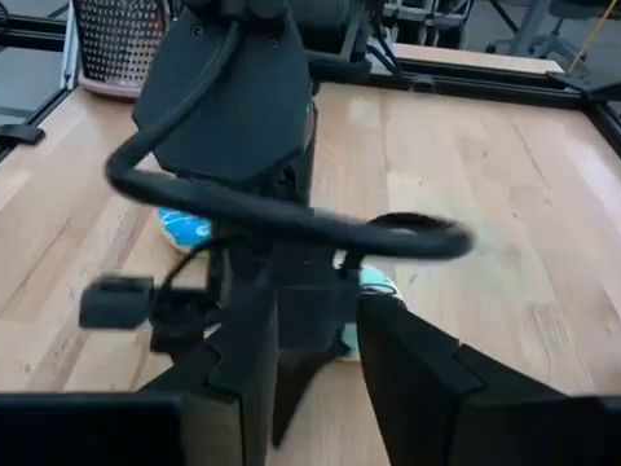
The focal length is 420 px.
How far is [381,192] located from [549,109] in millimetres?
342

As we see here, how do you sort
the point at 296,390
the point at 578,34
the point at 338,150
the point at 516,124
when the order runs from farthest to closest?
the point at 578,34, the point at 516,124, the point at 338,150, the point at 296,390

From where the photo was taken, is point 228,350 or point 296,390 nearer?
point 228,350

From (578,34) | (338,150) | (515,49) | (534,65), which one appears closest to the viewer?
(338,150)

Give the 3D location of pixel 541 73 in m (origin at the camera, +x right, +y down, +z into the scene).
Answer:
(0.354, -0.247, 0.680)

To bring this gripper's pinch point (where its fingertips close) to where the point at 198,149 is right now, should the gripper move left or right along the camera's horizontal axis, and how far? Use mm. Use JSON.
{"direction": "left", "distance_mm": 39}

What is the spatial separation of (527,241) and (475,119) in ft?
0.74

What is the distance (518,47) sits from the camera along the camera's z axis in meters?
2.26

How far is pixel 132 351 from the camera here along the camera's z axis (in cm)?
29.1

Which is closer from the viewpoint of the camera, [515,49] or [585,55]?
[515,49]

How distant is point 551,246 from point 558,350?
12.0cm

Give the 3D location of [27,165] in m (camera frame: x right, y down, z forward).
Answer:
(-0.299, -0.072, 0.421)

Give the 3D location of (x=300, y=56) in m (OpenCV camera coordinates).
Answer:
(-0.003, -0.058, 0.140)

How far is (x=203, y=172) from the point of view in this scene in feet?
0.45

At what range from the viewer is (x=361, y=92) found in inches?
23.98

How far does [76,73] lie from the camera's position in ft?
1.74

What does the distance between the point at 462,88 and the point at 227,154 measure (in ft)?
1.89

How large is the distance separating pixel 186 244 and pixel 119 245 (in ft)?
0.22

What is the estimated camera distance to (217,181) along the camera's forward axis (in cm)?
14.1

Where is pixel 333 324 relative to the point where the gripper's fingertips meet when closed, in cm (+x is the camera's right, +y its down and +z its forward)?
(0.7, 1.7, 6.0)

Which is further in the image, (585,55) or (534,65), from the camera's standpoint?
(585,55)

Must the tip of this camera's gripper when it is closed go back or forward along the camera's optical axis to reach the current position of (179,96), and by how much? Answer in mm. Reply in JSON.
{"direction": "forward", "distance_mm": 28}

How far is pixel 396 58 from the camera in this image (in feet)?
2.14

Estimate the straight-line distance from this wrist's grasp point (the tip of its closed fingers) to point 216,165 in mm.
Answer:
61

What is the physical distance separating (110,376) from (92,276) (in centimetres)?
9.3

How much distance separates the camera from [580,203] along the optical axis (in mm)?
475

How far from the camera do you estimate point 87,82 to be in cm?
51.1
